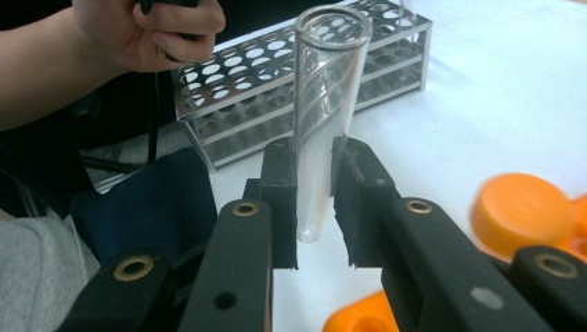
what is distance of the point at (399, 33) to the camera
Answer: About 26.8cm
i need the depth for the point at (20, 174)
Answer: About 40.1cm
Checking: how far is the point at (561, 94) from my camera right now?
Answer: About 27.4cm
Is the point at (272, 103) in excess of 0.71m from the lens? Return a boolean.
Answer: False
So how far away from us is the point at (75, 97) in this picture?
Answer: About 30.3cm
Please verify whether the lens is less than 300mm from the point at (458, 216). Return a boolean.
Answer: True
